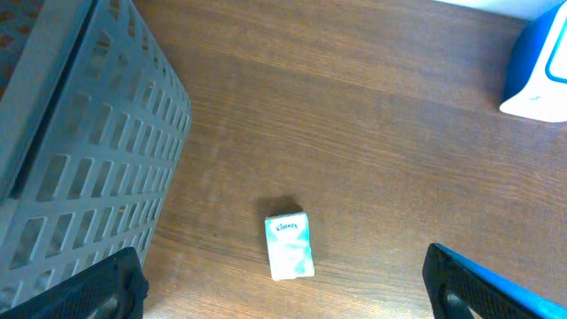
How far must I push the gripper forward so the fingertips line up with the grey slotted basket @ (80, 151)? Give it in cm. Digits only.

9.1

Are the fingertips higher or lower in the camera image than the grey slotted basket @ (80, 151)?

lower

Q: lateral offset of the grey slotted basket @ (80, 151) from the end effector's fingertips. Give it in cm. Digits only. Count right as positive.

-12.7

